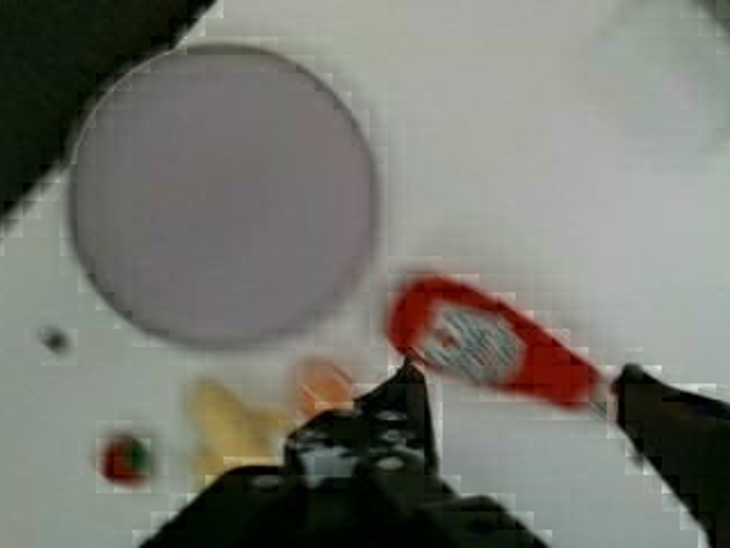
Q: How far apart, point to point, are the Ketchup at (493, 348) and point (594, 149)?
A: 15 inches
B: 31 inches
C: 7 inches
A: C
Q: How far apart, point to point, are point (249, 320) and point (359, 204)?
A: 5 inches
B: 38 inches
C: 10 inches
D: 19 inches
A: A
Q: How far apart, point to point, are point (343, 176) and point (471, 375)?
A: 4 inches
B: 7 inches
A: B
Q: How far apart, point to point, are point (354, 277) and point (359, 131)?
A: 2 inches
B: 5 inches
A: B
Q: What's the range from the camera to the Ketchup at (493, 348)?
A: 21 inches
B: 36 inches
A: A
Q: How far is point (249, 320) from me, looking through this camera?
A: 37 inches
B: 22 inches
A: B
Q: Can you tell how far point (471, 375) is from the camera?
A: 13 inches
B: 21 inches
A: B
